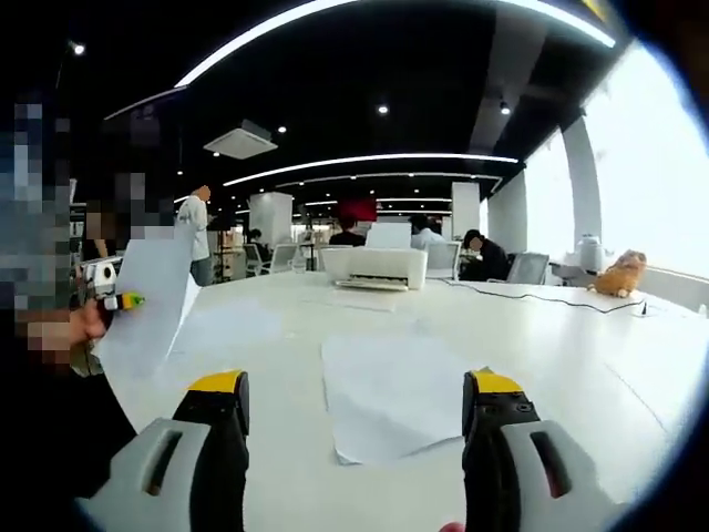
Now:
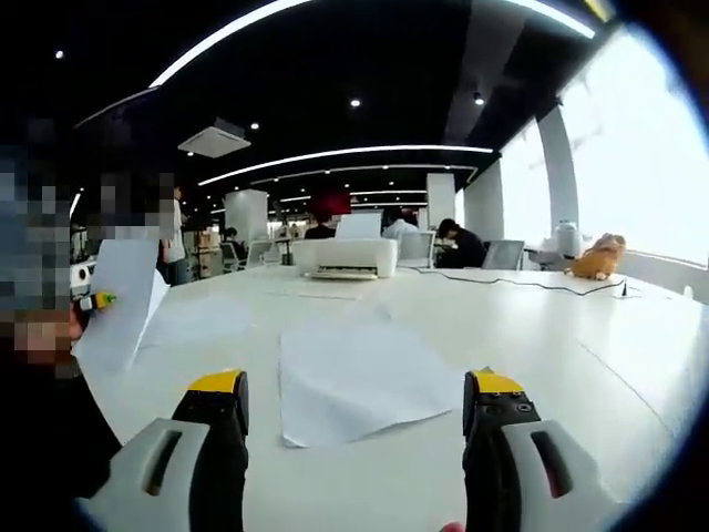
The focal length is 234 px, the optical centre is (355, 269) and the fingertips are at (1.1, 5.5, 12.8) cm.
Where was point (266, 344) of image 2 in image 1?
[306, 354]
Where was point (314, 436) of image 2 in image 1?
[367, 451]
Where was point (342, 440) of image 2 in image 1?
[395, 456]
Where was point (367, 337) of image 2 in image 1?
[406, 351]
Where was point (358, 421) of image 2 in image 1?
[408, 437]
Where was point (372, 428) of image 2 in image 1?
[421, 443]
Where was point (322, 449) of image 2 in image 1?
[375, 464]
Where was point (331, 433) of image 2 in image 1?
[384, 449]
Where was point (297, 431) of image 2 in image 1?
[349, 447]
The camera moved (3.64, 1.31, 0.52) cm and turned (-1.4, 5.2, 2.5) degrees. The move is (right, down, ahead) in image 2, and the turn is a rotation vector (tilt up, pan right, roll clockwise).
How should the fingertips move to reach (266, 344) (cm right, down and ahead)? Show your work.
In image 1: (306, 354)
Lens distortion: too large to triangulate
Estimated depth ≈ 33.3 cm
Right of the camera ≈ -13.8 cm
Down from the camera ≈ 11.6 cm
From the fingertips = (right, down, depth) − fingertips = (-13.8, 11.6, 33.3) − (1.1, 5.5, 12.8) = (-14.9, 6.1, 20.5) cm
Between the fingers? no
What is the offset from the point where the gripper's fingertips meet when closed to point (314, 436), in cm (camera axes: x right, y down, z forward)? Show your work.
In image 1: (367, 451)
Lens distortion: too large to triangulate
Estimated depth ≈ 15.5 cm
Right of the camera ≈ -3.4 cm
Down from the camera ≈ 13.7 cm
From the fingertips = (right, down, depth) − fingertips = (-3.4, 13.7, 15.5) − (1.1, 5.5, 12.8) = (-4.5, 8.2, 2.7) cm
Between the fingers? no
